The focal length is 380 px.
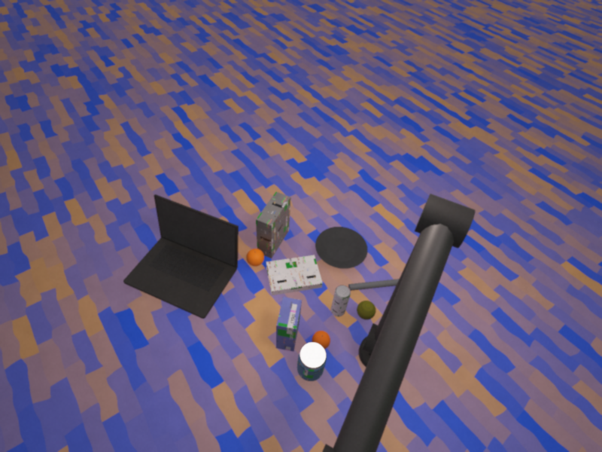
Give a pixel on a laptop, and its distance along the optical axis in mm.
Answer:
[187, 258], 1461 mm

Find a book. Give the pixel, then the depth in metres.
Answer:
(293, 275), 1.419 metres

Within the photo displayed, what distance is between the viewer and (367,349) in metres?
1.176

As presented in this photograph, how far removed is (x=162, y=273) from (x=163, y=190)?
458mm

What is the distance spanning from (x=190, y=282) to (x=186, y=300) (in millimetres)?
74

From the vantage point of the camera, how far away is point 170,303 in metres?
1.338

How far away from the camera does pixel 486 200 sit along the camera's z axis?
178.9cm

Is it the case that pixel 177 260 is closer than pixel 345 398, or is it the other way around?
pixel 345 398

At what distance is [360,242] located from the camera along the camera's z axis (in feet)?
5.111

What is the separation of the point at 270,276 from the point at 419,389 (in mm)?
628

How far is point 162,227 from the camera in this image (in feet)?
4.841

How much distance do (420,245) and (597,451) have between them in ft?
3.098

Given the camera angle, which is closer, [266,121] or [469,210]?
[469,210]

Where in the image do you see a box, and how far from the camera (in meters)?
[288, 324], 1.141 meters

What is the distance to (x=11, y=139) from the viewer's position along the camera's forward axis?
6.143 feet

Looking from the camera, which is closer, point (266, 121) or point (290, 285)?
point (290, 285)

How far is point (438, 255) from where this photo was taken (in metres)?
0.762

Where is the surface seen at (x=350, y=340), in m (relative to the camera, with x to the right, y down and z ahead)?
(0.169, 0.390, 1.299)

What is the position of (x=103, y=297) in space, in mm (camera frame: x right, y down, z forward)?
(-702, 255, 1348)

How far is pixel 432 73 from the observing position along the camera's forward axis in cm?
256.0

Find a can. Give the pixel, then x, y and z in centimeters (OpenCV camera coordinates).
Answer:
(340,300), at (13.2, 25.0, 126.6)
